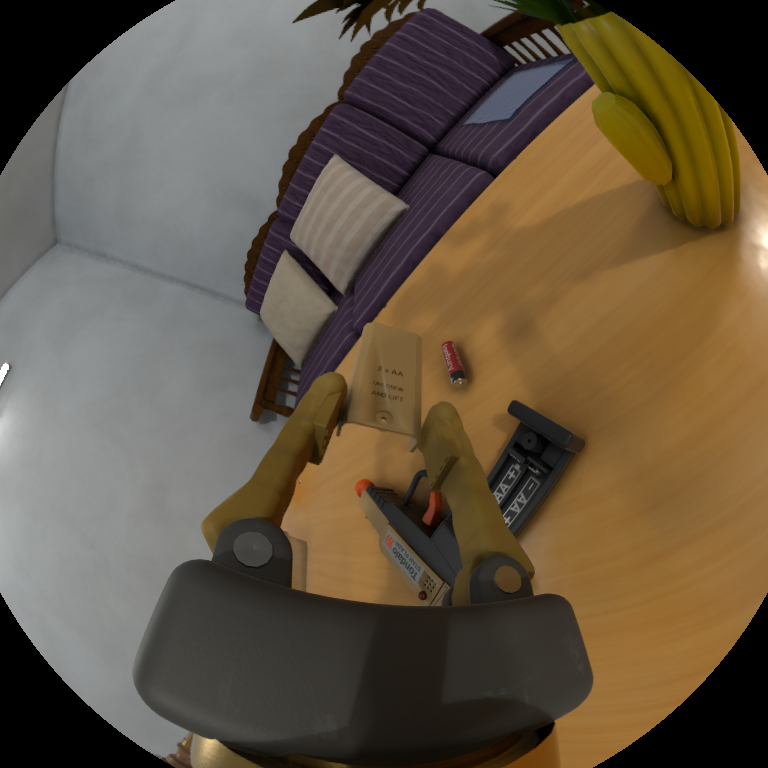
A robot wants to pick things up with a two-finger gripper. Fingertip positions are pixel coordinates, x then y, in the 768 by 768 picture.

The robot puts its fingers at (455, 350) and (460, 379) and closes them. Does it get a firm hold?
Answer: No

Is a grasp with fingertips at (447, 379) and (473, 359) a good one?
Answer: Yes

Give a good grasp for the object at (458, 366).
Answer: [[446, 374], [471, 354]]

